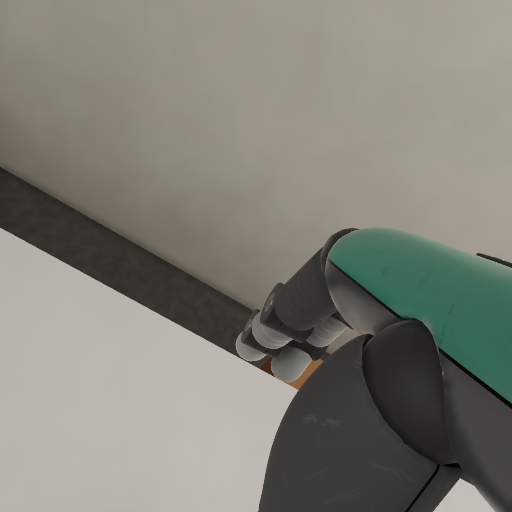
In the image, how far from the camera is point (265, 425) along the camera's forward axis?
1.804 feet

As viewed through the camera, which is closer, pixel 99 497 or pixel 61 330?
pixel 99 497

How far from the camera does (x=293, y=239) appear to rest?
5.332 feet

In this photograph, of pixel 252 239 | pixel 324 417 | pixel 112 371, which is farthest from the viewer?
pixel 252 239

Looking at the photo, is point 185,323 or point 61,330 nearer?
point 61,330

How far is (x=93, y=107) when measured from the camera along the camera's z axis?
4.841 ft

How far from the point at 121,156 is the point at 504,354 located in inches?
63.45

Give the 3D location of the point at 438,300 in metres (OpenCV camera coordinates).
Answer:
(0.038, 0.009, 0.094)

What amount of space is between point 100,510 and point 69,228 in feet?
4.614

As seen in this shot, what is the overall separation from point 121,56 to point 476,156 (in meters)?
1.108

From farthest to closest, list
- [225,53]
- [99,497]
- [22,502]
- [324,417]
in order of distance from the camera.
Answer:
[225,53] > [99,497] > [22,502] > [324,417]

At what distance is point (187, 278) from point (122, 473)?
137.5 cm

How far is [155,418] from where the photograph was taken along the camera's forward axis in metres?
0.484

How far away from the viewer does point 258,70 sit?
131.2 centimetres

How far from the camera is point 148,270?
1.713 meters

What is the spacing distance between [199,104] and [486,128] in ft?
2.792

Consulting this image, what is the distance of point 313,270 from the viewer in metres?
0.170

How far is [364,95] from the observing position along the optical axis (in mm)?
1297

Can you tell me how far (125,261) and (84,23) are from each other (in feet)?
2.599

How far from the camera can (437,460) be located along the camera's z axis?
0.090 metres

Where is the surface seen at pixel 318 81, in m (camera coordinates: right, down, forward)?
(0.181, -0.504, 1.299)

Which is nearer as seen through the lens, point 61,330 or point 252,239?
point 61,330

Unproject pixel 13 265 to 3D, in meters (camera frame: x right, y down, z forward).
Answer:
(-0.281, 0.011, 0.521)
